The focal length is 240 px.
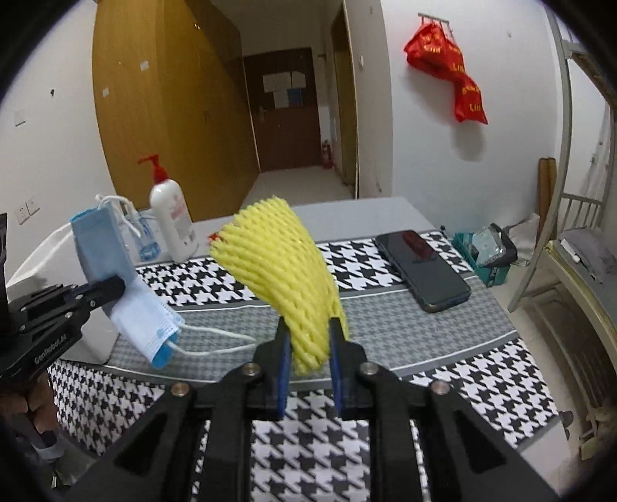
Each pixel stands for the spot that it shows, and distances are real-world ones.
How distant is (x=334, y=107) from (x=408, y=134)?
1.968 metres

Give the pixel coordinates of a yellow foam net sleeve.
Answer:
(281, 263)

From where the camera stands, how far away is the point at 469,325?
0.725 feet

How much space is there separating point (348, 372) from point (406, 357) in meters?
0.163

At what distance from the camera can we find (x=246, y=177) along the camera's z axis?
287.6cm

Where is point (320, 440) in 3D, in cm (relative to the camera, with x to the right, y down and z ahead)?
(1.0, 14.5, 15.4)

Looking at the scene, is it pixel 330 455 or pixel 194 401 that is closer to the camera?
pixel 194 401

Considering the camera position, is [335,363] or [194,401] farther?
[335,363]

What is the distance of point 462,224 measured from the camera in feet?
4.502

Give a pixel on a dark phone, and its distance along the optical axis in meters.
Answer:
(420, 266), 0.297 meters

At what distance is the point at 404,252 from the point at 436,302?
0.102 m

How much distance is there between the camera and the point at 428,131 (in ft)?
3.365

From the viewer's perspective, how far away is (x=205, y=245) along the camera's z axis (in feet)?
1.398

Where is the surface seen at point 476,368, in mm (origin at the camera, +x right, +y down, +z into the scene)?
(170, 107, 177)

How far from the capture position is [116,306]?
0.149m

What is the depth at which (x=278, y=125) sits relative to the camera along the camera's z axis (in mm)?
3239

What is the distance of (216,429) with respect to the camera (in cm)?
4.8

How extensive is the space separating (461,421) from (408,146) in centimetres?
133.5

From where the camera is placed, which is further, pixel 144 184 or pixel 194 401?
pixel 144 184
